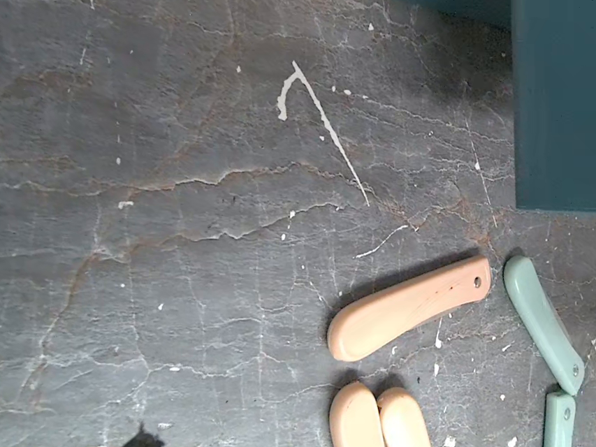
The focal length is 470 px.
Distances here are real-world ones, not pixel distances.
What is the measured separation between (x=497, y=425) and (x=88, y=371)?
0.209m

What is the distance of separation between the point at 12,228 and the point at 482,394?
0.226 m

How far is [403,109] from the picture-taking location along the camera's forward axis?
0.756 ft

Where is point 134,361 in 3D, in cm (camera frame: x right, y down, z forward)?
(-5.5, 4.5, 18.4)

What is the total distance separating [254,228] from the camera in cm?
20.1

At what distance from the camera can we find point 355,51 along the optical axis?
219mm

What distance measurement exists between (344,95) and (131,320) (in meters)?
0.123

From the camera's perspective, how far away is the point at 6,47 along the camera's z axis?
169 mm

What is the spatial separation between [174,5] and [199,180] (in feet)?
0.206

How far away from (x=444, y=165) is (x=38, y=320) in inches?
7.21

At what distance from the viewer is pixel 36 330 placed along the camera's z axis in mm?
173

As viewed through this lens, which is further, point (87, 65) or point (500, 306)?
point (500, 306)

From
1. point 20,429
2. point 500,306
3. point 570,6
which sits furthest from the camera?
point 500,306

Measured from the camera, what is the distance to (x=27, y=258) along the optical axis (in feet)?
0.564

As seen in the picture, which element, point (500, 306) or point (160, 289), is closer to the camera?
point (160, 289)

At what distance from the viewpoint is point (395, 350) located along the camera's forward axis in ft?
0.750

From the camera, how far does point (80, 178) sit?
0.177m

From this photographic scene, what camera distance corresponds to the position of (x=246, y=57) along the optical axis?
199 millimetres

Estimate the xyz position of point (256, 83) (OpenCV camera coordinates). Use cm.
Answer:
(-1.5, -5.5, 20.0)

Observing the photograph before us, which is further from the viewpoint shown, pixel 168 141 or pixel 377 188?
pixel 377 188

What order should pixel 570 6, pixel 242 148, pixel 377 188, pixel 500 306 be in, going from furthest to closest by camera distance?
pixel 500 306 → pixel 377 188 → pixel 242 148 → pixel 570 6

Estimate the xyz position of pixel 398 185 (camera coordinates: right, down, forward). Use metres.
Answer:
(0.052, -0.018, 0.229)

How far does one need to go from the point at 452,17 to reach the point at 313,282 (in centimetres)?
15.5
